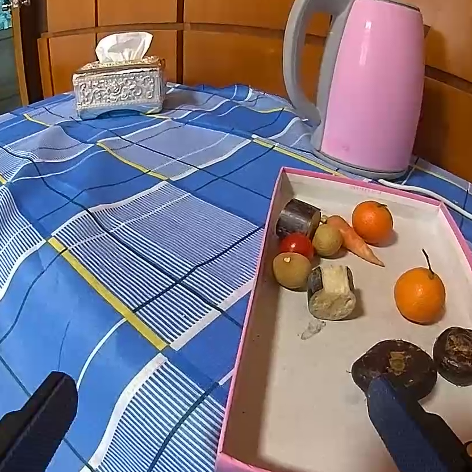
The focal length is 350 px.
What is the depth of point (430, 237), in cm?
31.8
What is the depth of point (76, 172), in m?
0.395
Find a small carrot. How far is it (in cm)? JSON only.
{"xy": [355, 239], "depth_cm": 28.4}
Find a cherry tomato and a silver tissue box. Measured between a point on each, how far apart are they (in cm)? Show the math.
Cherry tomato: pixel (296, 245), depth ≈ 26.1 cm
Silver tissue box: pixel (119, 89), depth ≈ 55.5 cm
Difference in the image plane ≈ 39.5 cm
Depth difference = 55.5 - 26.1 = 29.4 cm
Straight-line distance = √(difference in the image plane² + depth difference²) = √(39.5² + 29.4²) = 49.2 cm
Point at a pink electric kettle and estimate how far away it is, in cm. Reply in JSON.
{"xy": [367, 86], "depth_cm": 34.2}
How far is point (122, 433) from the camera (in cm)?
19.5
